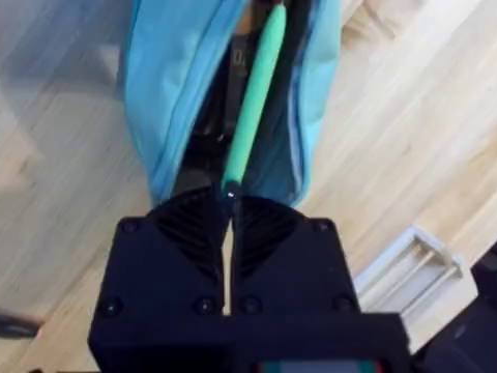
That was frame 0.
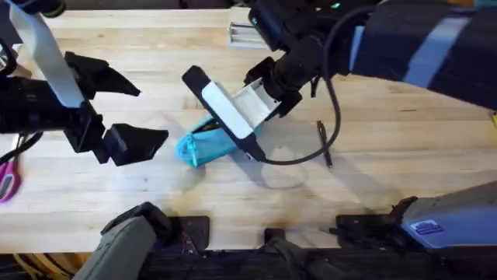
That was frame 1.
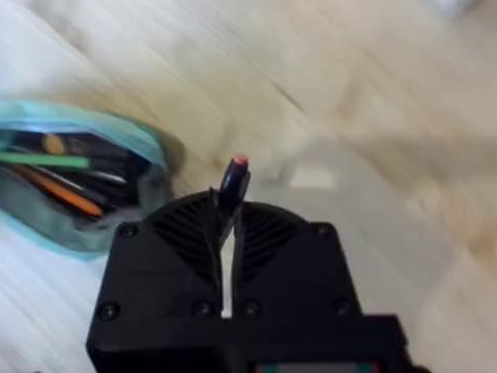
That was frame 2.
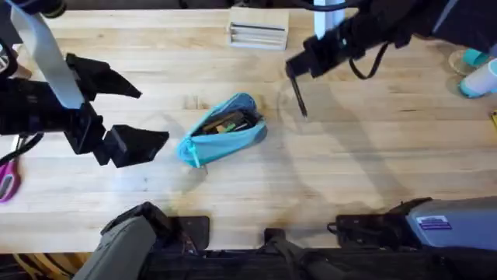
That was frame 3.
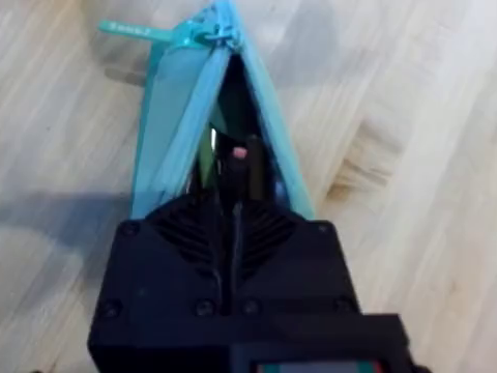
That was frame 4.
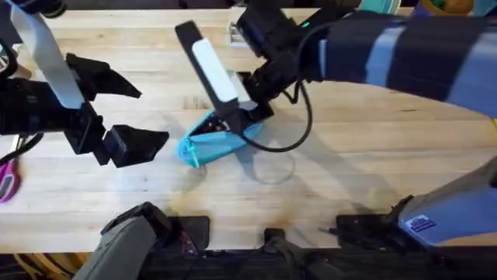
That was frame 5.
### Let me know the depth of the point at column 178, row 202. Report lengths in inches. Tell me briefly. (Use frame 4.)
Its depth is about 6.8 inches.

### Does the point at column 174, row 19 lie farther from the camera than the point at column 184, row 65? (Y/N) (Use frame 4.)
Y

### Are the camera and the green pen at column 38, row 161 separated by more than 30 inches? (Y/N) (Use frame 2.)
N

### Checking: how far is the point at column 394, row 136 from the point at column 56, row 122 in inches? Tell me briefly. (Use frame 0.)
The distance is about 11.3 inches.

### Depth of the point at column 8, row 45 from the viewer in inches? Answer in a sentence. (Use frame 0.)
The camera is 7.9 inches from the point at column 8, row 45.

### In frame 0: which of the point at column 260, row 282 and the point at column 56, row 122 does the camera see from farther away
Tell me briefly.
The point at column 56, row 122 lies farther out.

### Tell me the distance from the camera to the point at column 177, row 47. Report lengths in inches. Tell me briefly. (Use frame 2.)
13.3 inches from the camera.

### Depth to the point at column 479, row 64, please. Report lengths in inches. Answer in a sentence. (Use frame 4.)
The camera is 14.3 inches from the point at column 479, row 64.

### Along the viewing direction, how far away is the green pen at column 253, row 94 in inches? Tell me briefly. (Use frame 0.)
It's about 7.3 inches away.

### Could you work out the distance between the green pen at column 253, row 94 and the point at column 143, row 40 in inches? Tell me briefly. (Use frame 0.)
roughly 2.3 inches

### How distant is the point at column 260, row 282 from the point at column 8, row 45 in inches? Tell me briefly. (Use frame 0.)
Somewhere around 7.4 inches.

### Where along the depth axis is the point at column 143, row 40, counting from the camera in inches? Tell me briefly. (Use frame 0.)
7.1 inches.

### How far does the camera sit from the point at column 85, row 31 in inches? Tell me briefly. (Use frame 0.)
Its depth is about 8.4 inches.

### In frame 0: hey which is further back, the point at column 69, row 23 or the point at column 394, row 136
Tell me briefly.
The point at column 394, row 136 is more distant.

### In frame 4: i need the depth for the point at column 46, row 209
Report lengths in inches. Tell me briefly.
I'd estimate 9.7 inches.

